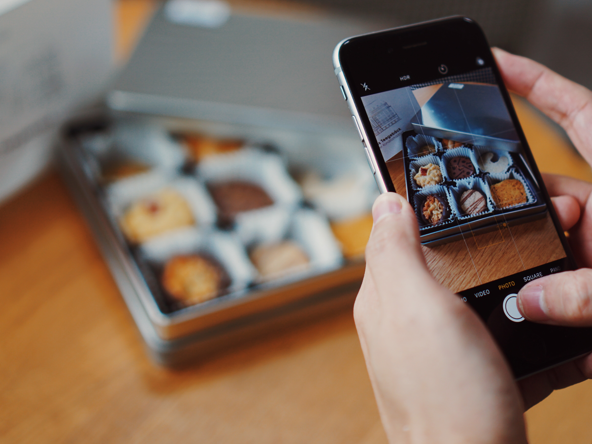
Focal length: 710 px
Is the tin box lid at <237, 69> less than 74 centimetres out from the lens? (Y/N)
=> Y
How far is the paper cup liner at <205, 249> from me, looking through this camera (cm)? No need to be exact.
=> Depth: 38 centimetres.
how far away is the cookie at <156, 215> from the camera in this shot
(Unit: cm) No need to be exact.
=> 39 centimetres from the camera.
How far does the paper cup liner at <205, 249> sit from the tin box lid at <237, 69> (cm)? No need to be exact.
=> Roughly 11 centimetres in a straight line.
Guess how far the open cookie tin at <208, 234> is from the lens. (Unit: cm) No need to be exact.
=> I'd say 38 centimetres.
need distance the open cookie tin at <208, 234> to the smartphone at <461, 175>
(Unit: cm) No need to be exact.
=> Looks like 15 centimetres.
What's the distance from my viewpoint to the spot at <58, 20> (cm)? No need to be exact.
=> Approximately 35 centimetres.
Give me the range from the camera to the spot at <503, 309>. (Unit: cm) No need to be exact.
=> 28 centimetres, roughly.
